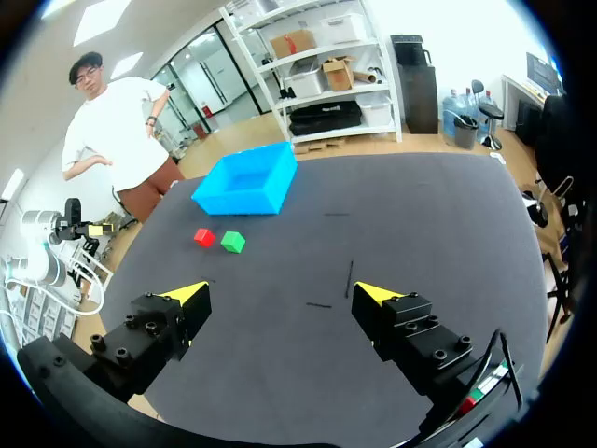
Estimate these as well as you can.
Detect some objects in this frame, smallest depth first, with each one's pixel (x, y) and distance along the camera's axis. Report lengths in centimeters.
- green cube: [233, 242]; 36.2 cm
- red cube: [204, 237]; 41.0 cm
- blue plastic bin: [257, 180]; 52.1 cm
- black cabinet: [418, 82]; 110.2 cm
- cardboard box: [340, 75]; 121.2 cm
- white metal shelf: [359, 87]; 126.7 cm
- white storage box: [306, 77]; 131.4 cm
- white storage box: [375, 107]; 139.2 cm
- white metal shelf: [363, 129]; 157.5 cm
- black bag: [319, 118]; 173.6 cm

